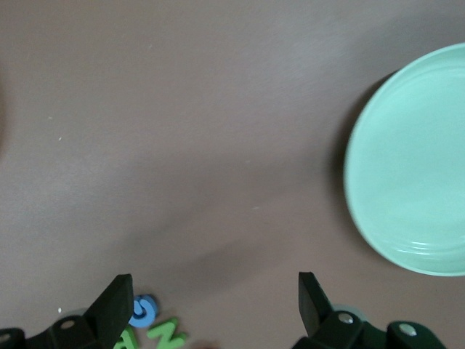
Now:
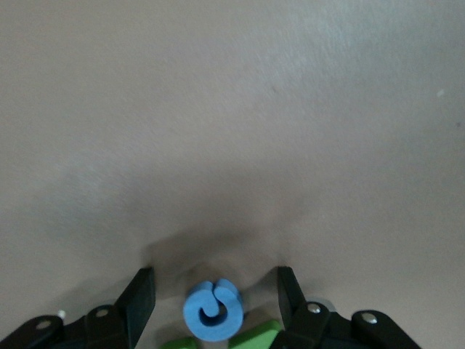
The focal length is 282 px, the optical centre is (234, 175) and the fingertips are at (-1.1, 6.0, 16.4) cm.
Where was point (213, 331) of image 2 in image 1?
[139, 322]
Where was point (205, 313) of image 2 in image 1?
[135, 312]
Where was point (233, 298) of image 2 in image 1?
[149, 305]
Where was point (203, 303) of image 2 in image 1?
[134, 307]
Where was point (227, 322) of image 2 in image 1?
[146, 317]
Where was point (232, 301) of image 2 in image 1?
[148, 306]
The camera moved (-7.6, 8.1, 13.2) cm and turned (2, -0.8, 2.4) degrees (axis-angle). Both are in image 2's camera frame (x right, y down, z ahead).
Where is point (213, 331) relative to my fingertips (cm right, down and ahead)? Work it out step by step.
Match in image 1: (139, 322)
Lens distortion: small
With the camera's turn undone = (139, 322) rotated by (-2, 0.8, -2.4) degrees = (148, 338)
Shift in x = 148 - 213 = -65 px
Pixels from centre = 148 - 234 = -86 px
Depth = (focal length × move right - pixels from centre × move ahead) / shift = (282 × (-7.6) - (-86) × 13.2) / (-65) = (-2143.2 - (-1135.2)) / (-65) = -1008 / (-65) = 15.5 cm
Right of the camera = (x - centre x) × depth / focal length = (213 - 234) × 15.5 / 282 = -1.2 cm
Down from the camera = (y - centre y) × depth / focal length = (331 - 175) × 15.5 / 282 = 8.6 cm
From the fingertips = (right, down, depth) - fingertips = (-1.2, 8.6, 15.5) - (-1.1, 6.0, 16.4) = (-0.1, 2.6, -0.9) cm
Would closing now pinch that exact spot? no
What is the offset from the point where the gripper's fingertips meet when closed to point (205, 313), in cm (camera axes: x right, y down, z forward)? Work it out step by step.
Match in image 1: (135, 312)
Lens distortion: small
With the camera's turn undone = (135, 312) rotated by (-2, 0.8, -2.4) degrees = (144, 328)
Shift in x = 144 - 205 = -61 px
Pixels from centre = 144 - 234 = -90 px
Depth = (focal length × move right - pixels from centre × move ahead) / shift = (282 × (-7.6) - (-90) × 13.2) / (-61) = (-2143.2 - (-1188)) / (-61) = -955.2 / (-61) = 15.7 cm
Right of the camera = (x - centre x) × depth / focal length = (205 - 234) × 15.7 / 282 = -1.6 cm
Down from the camera = (y - centre y) × depth / focal length = (313 - 175) × 15.7 / 282 = 7.7 cm
From the fingertips = (right, down, depth) - fingertips = (-1.6, 7.7, 15.7) - (-1.1, 6.0, 16.4) = (-0.5, 1.7, -0.7) cm
Would closing now pinch that exact spot? maybe
